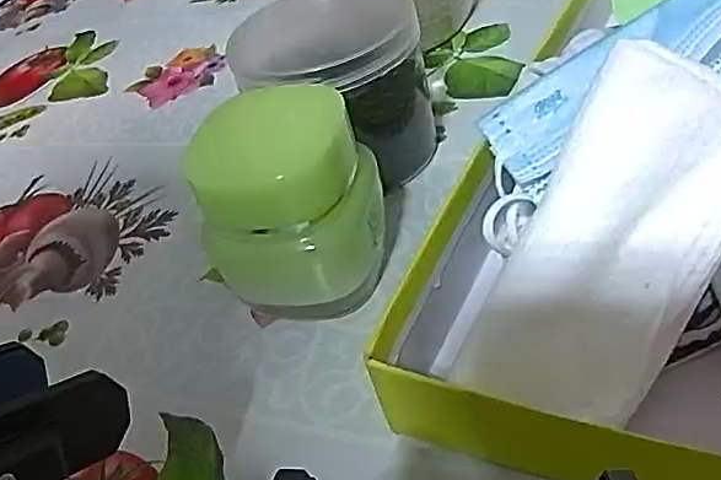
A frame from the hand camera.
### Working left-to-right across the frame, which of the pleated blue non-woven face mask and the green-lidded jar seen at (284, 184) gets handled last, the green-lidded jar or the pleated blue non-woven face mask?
The pleated blue non-woven face mask.

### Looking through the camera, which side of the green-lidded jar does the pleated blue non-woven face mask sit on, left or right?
Right.

